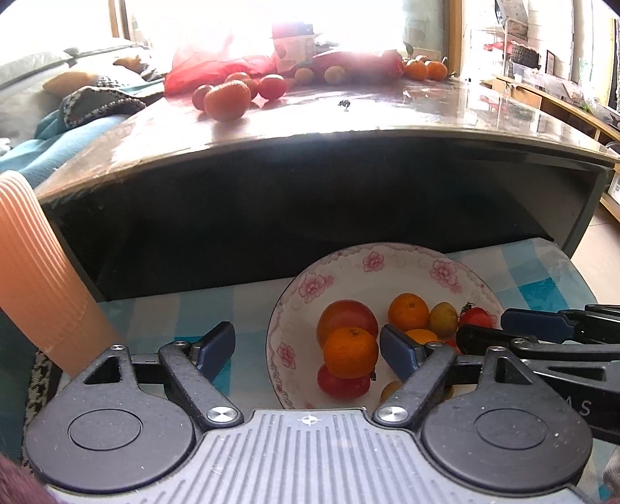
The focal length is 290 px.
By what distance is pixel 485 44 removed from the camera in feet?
4.274

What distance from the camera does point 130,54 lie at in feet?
3.742

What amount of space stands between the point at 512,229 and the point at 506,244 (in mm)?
19

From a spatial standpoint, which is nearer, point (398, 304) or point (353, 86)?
point (398, 304)

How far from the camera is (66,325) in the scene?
0.420 feet

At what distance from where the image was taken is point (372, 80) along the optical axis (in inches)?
12.72

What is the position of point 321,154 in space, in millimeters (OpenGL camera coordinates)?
(9, 70, -180)

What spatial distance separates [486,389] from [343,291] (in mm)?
185

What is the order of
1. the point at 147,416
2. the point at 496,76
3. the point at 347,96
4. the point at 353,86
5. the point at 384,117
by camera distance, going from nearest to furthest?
the point at 147,416 < the point at 384,117 < the point at 347,96 < the point at 353,86 < the point at 496,76

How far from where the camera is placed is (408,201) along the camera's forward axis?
22.1 centimetres

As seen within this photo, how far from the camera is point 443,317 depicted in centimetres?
19.8

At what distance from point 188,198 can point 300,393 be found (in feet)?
0.514

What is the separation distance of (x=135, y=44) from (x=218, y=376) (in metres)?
2.780

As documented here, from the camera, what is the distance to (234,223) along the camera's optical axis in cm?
21.9

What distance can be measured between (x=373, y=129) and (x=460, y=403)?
0.526ft

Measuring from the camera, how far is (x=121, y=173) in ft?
0.532

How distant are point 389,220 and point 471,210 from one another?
8.3 cm

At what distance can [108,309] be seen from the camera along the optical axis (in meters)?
0.259

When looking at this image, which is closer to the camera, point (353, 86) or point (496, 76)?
point (353, 86)

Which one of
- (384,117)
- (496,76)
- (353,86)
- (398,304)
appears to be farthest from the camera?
(496,76)

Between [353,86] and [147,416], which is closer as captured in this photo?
[147,416]

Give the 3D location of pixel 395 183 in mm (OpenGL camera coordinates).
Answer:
(66, 59, -207)

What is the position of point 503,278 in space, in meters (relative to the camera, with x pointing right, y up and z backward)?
(0.201, -0.018, -0.248)
